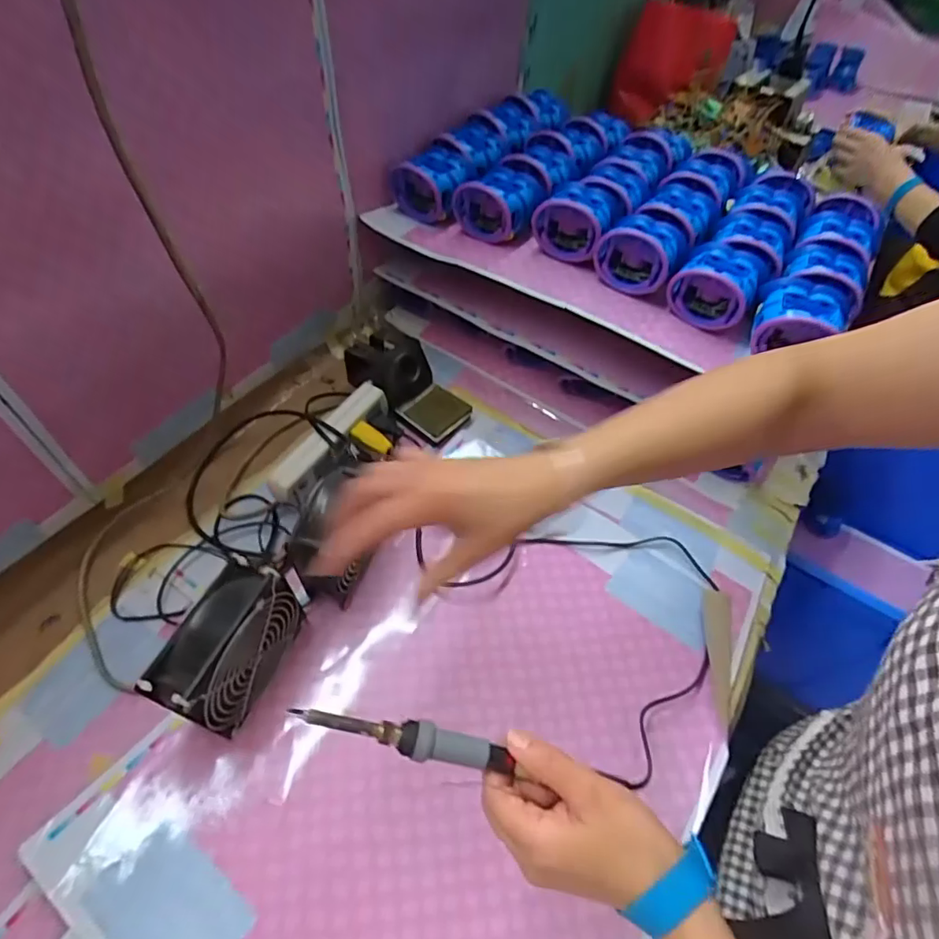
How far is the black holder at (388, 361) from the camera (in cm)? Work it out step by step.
Edge pixels: (350, 384), (419, 341)
Actual size: about 10.5 cm
Size in pixels = sqrt((419 - 350)^2 + (384 - 341)^2) = 81 px
Focal length: about 530 px
Depth = focal length * actual size / size in pixels = 530 * 10.5 / 81 = 68.7 cm
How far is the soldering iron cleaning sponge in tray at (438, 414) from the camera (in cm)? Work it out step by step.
Edge pixels: (413, 431), (456, 395)
Actual size: about 7.2 cm
Size in pixels = sqrt((456 - 413)^2 + (431 - 395)^2) = 56 px
Depth = focal length * actual size / size in pixels = 530 * 7.2 / 56 = 68.1 cm
